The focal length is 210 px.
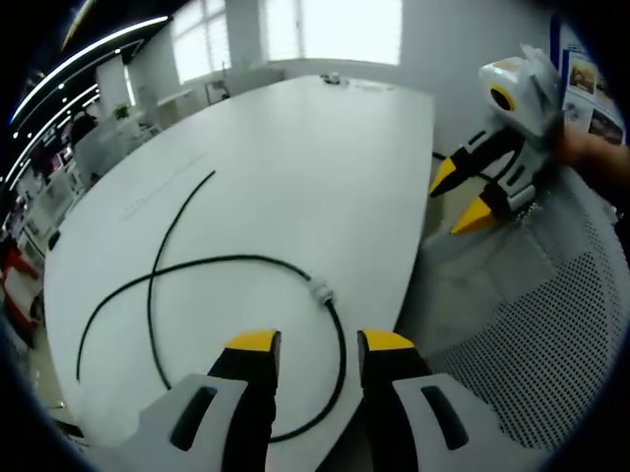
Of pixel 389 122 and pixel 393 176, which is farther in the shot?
pixel 389 122

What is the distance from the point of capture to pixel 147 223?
0.33 meters

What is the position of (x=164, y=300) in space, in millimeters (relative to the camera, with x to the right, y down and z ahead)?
(-217, 90, 228)

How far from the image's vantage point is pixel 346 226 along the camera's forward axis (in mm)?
313

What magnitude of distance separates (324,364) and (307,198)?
0.26 m

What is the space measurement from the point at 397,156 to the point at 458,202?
135.2 centimetres

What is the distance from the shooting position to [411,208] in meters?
0.34

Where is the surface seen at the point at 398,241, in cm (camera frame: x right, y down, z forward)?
(12.0, 0.6, 29.4)

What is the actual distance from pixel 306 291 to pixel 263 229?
4.82 inches

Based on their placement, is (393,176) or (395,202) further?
(393,176)

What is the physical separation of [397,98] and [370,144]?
2.529ft

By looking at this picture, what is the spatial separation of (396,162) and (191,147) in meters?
0.61

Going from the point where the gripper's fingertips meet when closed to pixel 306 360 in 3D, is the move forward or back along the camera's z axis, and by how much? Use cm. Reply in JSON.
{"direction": "forward", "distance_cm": 7.8}

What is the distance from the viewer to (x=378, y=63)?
1486mm

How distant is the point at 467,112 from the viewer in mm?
1373

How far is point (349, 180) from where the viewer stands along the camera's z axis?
0.39 m

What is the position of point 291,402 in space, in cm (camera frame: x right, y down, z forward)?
(-2.6, 16.9, 16.2)

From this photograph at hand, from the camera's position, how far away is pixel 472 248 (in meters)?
0.20

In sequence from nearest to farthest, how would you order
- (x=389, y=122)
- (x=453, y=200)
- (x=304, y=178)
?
(x=304, y=178) < (x=389, y=122) < (x=453, y=200)

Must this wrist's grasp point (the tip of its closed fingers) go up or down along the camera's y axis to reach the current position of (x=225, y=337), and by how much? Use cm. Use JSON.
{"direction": "down", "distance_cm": 5.9}

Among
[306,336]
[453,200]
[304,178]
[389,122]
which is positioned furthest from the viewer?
[453,200]

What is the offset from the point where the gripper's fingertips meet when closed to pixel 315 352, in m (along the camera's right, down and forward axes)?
(-0.006, 0.065, 0.084)

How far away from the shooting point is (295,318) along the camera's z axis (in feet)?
0.74

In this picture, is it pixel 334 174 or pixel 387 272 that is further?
pixel 334 174

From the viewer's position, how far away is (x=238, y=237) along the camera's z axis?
30.0 centimetres

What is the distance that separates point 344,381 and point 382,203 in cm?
28.3

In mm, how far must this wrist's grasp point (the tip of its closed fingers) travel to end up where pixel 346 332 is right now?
112
